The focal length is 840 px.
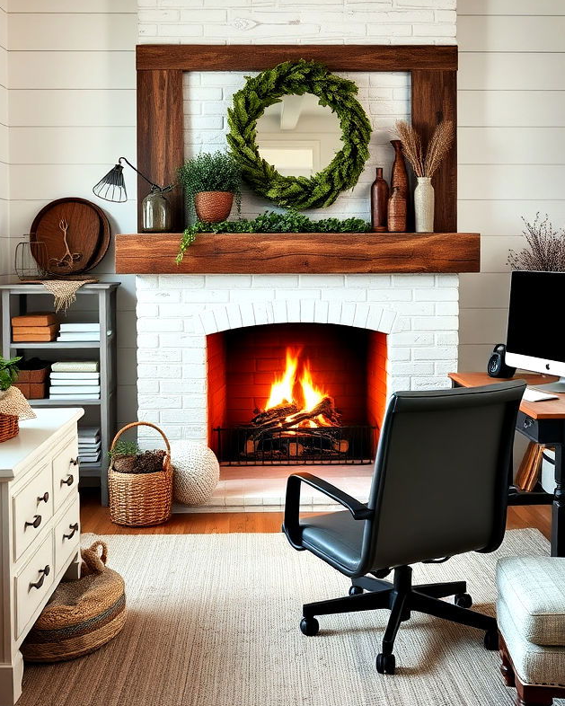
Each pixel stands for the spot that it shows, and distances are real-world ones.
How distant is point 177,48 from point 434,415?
285 centimetres

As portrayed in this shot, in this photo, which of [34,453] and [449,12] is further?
[449,12]

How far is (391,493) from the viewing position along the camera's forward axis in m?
2.50

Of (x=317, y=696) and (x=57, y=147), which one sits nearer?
(x=317, y=696)

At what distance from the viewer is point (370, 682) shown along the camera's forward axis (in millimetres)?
2581

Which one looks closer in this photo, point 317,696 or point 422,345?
point 317,696

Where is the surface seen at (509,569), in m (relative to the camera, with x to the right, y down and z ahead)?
(0.66, 0.63, 2.41)

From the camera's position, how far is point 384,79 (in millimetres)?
4535

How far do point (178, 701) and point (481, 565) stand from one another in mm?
1598

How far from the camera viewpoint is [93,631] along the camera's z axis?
9.08 ft

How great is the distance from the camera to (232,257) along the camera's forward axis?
4328 mm

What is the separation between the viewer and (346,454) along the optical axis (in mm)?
4934

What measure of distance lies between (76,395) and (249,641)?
6.68 feet

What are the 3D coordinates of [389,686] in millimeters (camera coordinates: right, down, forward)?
(325, 1012, 2553)

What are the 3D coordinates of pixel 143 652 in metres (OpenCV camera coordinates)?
(-0.46, 0.99, 2.79)

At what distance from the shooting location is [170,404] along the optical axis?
4.52m

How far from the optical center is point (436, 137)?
443 centimetres

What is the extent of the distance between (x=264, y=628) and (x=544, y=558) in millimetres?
1044

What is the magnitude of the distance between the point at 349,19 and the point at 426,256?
4.42 feet

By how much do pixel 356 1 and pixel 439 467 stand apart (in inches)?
115

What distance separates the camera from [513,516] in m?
4.35
